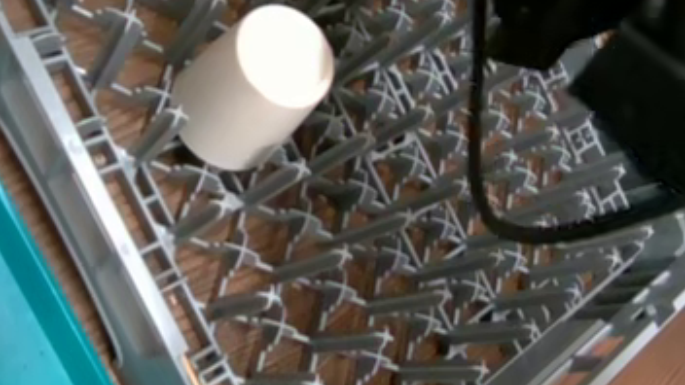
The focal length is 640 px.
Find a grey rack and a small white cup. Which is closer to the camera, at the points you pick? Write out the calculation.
Grey rack: at (364, 350), depth ≈ 39.7 cm
Small white cup: at (253, 84), depth ≈ 31.6 cm
Compare the depths: 31.6 < 39.7
Closer to the camera: small white cup
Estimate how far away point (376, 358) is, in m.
0.426
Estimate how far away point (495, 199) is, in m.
0.512
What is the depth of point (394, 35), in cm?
47.9
